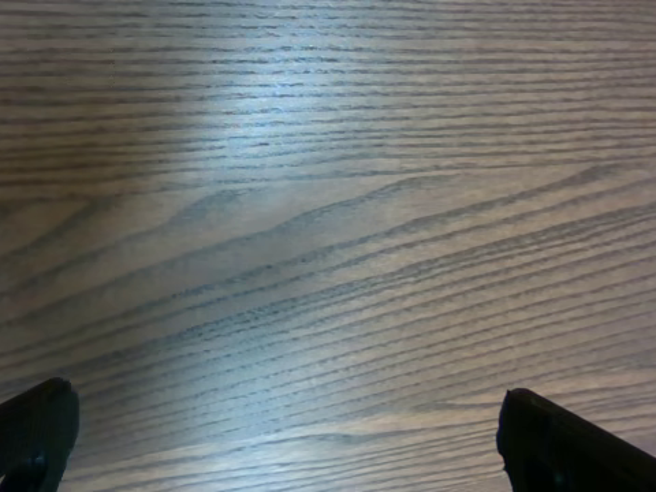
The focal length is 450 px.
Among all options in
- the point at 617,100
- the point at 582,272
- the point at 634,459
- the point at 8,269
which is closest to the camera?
the point at 634,459

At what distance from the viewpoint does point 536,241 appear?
22.7 centimetres

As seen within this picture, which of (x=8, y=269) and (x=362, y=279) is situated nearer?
(x=8, y=269)

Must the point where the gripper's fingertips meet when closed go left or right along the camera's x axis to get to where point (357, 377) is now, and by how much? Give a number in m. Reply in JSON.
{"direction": "right", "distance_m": 0.023}

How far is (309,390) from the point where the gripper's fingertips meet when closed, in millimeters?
123

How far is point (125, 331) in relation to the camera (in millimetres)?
179

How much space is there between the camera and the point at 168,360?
188mm

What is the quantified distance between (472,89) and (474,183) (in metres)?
0.041

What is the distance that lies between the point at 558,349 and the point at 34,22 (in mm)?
283

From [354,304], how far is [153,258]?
0.300ft

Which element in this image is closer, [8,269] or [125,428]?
[8,269]

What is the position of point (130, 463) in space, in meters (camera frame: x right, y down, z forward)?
(-0.091, 0.100, 0.196)

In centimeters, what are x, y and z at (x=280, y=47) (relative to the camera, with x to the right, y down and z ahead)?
(-1.8, -7.6, 16.9)

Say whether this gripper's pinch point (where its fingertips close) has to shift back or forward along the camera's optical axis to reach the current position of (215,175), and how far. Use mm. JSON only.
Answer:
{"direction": "forward", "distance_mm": 79}

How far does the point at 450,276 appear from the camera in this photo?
21.8cm

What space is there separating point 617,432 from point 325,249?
0.228 metres

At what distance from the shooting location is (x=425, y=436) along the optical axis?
9.50 inches

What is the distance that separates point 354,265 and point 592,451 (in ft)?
0.446

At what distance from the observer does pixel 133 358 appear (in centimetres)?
18.3

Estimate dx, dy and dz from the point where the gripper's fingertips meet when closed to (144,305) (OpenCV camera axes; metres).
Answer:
(-0.068, -0.009, 0.084)

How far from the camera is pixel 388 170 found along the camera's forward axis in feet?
0.639

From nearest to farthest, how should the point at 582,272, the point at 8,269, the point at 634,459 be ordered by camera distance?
the point at 634,459 < the point at 8,269 < the point at 582,272

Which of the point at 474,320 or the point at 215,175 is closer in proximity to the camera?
the point at 215,175

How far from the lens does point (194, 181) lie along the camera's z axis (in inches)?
6.77

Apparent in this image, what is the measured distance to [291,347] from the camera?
204 mm

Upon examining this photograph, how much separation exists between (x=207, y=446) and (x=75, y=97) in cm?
16.1

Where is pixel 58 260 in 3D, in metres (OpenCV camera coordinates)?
(-0.105, 0.006, 0.164)
